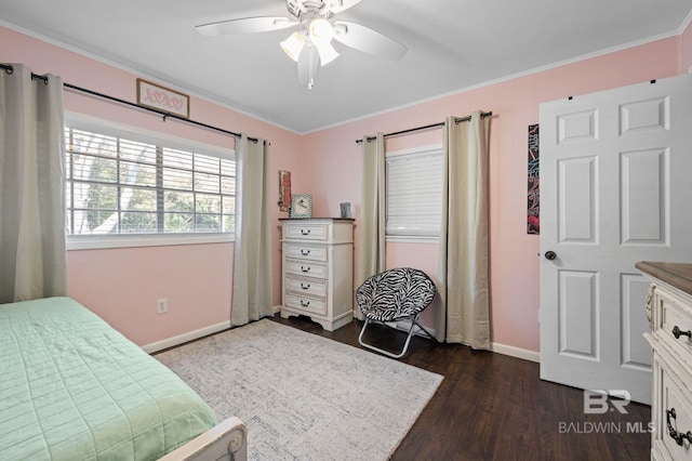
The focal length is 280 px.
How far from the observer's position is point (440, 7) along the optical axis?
1.63 meters

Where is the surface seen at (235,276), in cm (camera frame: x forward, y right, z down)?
(300, -119, 49)

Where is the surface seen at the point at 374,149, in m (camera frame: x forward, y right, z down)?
(3.14, 0.32, -0.91)

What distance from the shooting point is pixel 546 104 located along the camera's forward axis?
2.01 metres

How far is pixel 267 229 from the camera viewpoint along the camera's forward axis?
10.8 ft

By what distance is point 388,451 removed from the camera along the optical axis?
4.55ft

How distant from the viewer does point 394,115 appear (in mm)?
3062

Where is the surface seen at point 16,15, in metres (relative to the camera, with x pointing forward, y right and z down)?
(1.72, -2.03, -1.32)

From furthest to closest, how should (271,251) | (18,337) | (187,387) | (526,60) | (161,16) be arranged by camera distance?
(271,251), (526,60), (161,16), (18,337), (187,387)

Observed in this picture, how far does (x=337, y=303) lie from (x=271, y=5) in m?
2.59

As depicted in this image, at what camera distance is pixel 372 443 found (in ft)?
4.74

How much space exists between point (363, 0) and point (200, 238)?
2.40 m

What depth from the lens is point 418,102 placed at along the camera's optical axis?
2.87 m

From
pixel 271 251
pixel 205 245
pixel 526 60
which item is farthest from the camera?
pixel 271 251

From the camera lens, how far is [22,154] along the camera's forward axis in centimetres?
175

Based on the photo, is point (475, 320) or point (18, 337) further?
point (475, 320)

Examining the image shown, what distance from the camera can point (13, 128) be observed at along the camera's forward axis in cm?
176

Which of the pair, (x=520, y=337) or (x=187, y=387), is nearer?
(x=187, y=387)

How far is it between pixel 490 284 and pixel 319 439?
6.15 ft

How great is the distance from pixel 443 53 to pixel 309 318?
113 inches

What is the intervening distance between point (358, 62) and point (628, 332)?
2.63 m

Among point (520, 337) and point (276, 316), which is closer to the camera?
point (520, 337)

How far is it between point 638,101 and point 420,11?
4.81 ft
